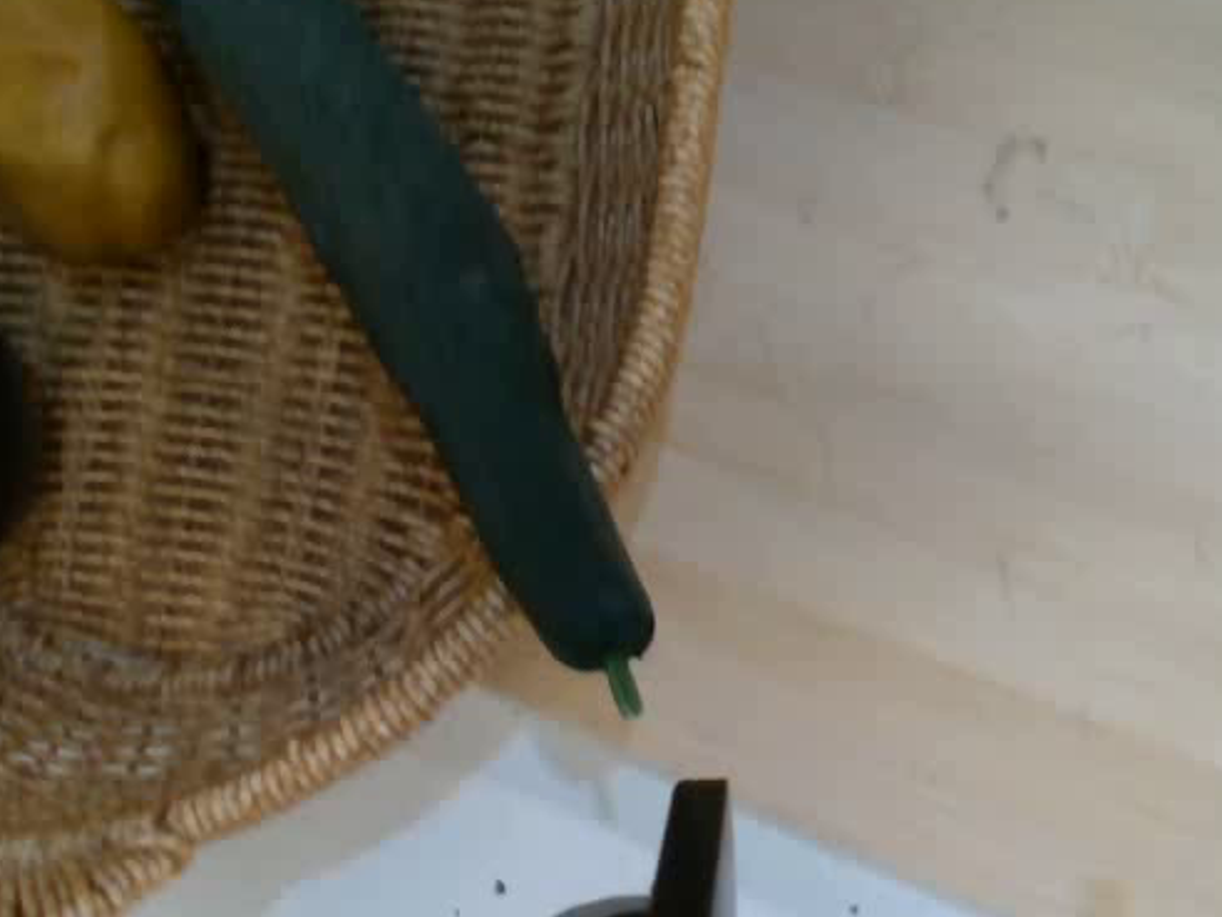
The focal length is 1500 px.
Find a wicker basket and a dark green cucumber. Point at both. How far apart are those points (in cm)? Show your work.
Wicker basket: at (257, 761), depth ≈ 29.7 cm
Dark green cucumber: at (433, 289), depth ≈ 27.4 cm
Difference in the image plane ≈ 9.7 cm
Depth difference = 29.7 - 27.4 = 2.3 cm
Distance = sqrt(difference in the image plane^2 + depth difference^2) = sqrt(9.7^2 + 2.3^2) = 10.0 cm
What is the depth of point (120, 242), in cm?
34.6
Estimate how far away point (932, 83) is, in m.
0.376
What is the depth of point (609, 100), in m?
0.350
